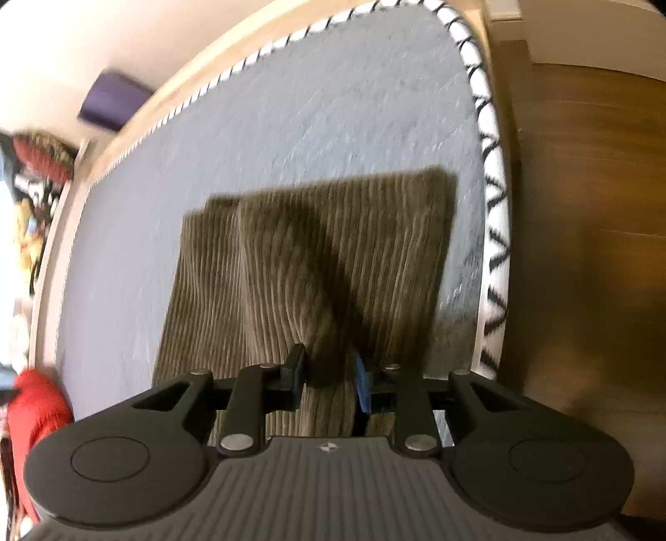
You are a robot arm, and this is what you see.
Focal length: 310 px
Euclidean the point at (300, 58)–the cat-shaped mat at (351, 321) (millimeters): not found
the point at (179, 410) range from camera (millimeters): 65
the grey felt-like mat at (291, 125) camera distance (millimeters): 250
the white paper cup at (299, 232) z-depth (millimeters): no white paper cup visible
